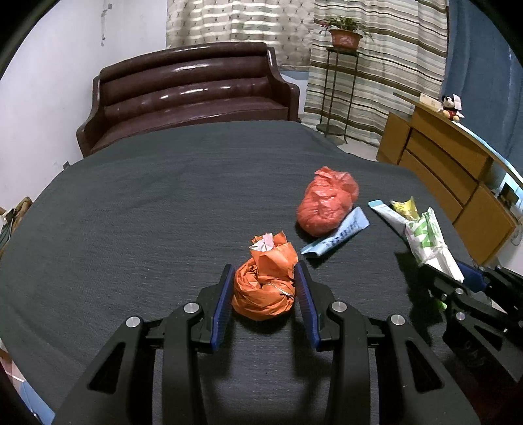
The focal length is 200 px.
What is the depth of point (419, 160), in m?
1.030
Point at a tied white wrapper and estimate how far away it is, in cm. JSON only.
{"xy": [424, 236], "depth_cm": 14.0}
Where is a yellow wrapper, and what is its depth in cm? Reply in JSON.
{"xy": [407, 208], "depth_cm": 19.8}
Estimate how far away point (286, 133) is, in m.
0.394
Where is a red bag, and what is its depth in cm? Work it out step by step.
Pixel: (331, 195)
Opposite edges: (305, 190), (347, 213)
Apparent size = √((347 - 305)² + (213 - 190)²) = 48 px
True size ≈ 4.4 cm
Distance from the camera = focal length · true size / apparent size = 200 · 4.4 / 48 = 18.3 cm
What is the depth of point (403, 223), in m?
0.180
